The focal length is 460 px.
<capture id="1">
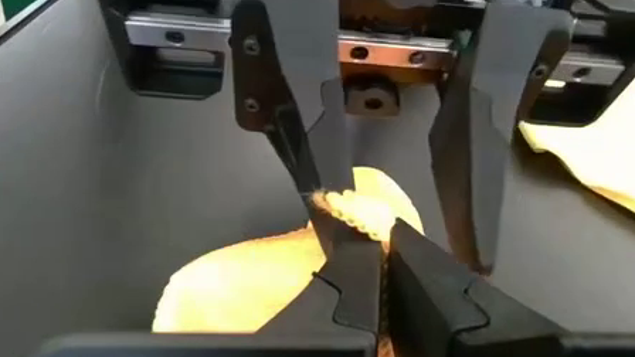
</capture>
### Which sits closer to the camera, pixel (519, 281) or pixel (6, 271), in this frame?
pixel (6, 271)

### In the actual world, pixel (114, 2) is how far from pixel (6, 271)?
125 mm

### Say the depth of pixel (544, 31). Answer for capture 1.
136 mm

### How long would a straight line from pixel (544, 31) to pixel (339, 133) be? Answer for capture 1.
72 mm

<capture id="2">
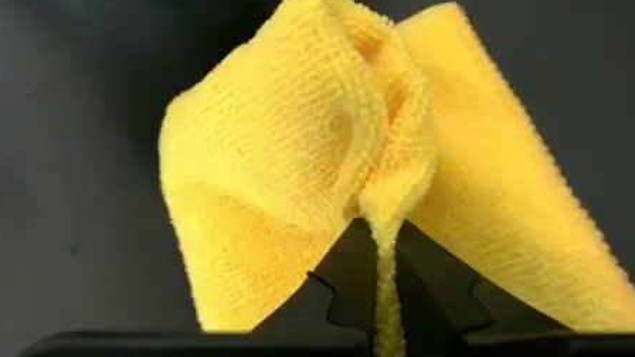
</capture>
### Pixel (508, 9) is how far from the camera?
142 mm

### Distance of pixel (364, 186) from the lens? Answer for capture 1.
121 mm

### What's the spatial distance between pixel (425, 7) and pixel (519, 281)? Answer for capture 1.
184 mm

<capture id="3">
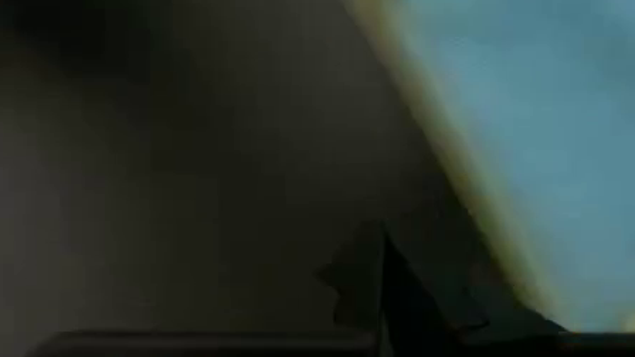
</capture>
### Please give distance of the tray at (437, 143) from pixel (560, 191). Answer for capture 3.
54 mm

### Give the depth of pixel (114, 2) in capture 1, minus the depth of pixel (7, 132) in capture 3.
-105 mm

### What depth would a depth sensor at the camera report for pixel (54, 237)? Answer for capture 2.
186 mm

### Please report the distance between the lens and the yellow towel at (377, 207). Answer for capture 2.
97 mm

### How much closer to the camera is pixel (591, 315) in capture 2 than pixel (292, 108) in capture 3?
110 mm

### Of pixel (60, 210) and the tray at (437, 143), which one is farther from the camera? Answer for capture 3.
pixel (60, 210)

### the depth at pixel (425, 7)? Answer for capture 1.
149 mm

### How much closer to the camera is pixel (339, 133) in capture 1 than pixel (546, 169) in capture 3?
65 mm

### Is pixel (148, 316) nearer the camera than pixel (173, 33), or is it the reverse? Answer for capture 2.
pixel (148, 316)

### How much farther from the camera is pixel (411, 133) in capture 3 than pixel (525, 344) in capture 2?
160 mm

